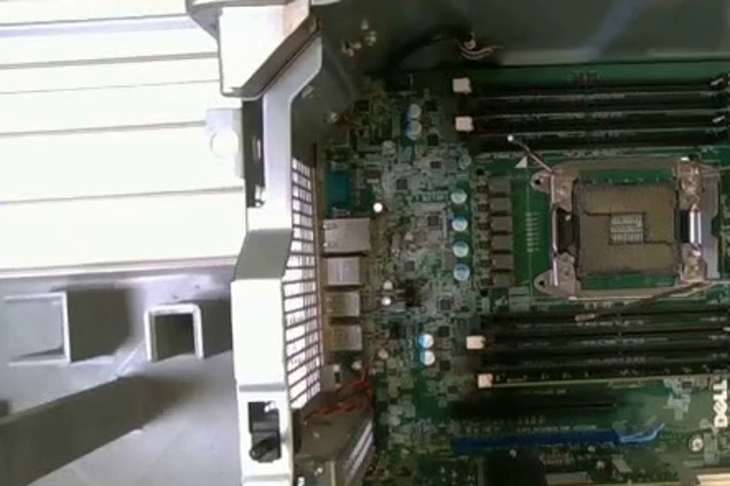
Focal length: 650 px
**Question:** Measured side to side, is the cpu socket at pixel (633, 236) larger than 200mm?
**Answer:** nope

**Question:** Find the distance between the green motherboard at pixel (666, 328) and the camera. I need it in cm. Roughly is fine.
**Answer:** Somewhere near 36cm.

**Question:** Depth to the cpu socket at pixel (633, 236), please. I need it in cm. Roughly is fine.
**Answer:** It's about 36cm away.

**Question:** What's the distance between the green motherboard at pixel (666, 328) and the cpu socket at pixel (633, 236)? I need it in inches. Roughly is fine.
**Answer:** It comes to 2in.

